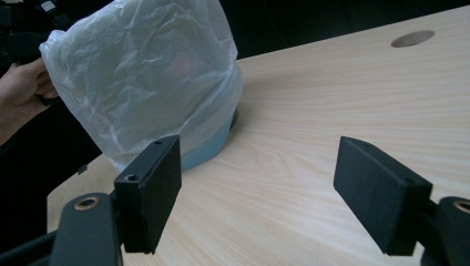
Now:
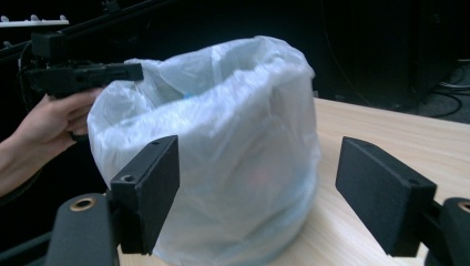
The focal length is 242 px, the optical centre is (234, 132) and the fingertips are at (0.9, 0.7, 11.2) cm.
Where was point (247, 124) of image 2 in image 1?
[152, 3]
